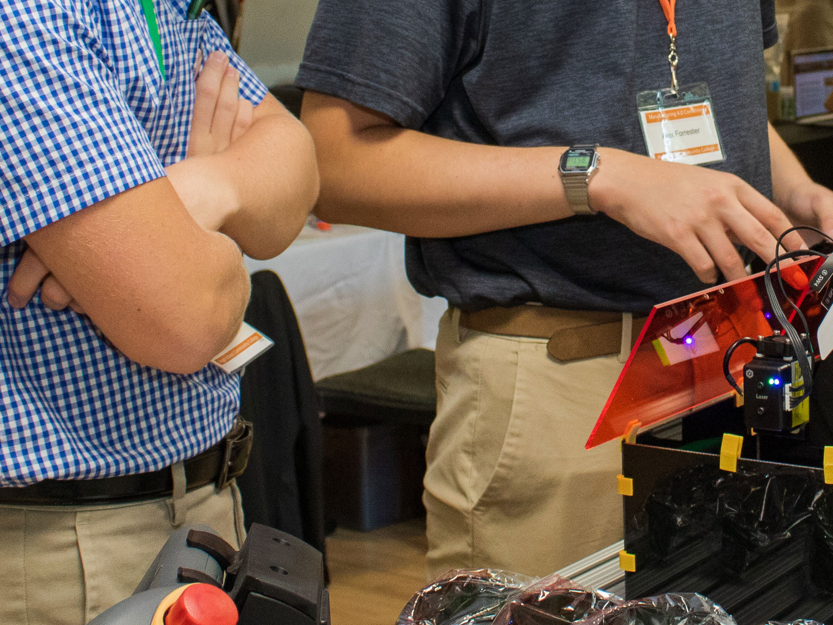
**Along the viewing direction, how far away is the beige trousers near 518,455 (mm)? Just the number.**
1875

